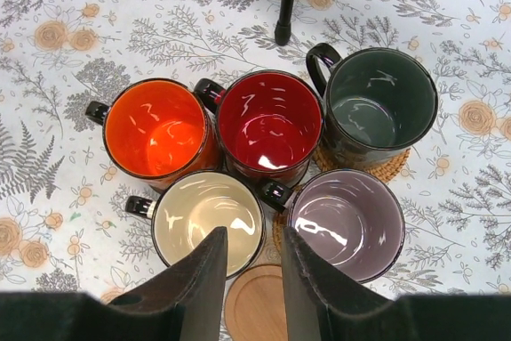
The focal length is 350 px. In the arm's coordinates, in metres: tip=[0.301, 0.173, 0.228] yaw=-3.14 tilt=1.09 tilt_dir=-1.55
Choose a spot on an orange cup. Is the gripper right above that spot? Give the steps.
Orange cup: at (155, 132)
Spot straight below the gripper: (261, 248)
Gap right in the picture ≈ -0.113 m
Gap up in the picture ≈ 0.121 m
Picture right, in the arm's axes = (cos(yaw), sin(yaw)) = (cos(-3.14), sin(-3.14)) = (-1.000, -0.002)
Picture up, in the arm's axes = (-sin(yaw), cos(yaw)) = (0.002, -1.000)
Move = gap right * picture right + gap up * picture up = -0.113 * (-1.000, -0.002) + 0.121 * (0.002, -1.000) = (0.113, -0.121) m
Target = tip + move = (0.301, 0.173) + (0.113, -0.121) = (0.414, 0.052) m
Distance to move = sqrt(0.113^2 + (-0.121)^2) = 0.166 m
Lined up (within 0.02 m)? 0.166 >= 0.02, so no
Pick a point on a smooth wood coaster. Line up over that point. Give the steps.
Smooth wood coaster: at (257, 310)
Spot straight below the gripper: (261, 248)
Gap right in the picture ≈ -0.007 m
Gap up in the picture ≈ -0.056 m
Picture right, in the arm's axes = (cos(yaw), sin(yaw)) = (cos(-3.14), sin(-3.14)) = (-1.000, -0.002)
Picture up, in the arm's axes = (-sin(yaw), cos(yaw)) = (0.002, -1.000)
Move = gap right * picture right + gap up * picture up = -0.007 * (-1.000, -0.002) + (-0.056) * (0.002, -1.000) = (0.007, 0.056) m
Target = tip + move = (0.301, 0.173) + (0.007, 0.056) = (0.308, 0.229) m
Distance to move = sqrt(0.007^2 + 0.056^2) = 0.056 m
Lined up already (within 0.02 m)? 0.056 >= 0.02, so no
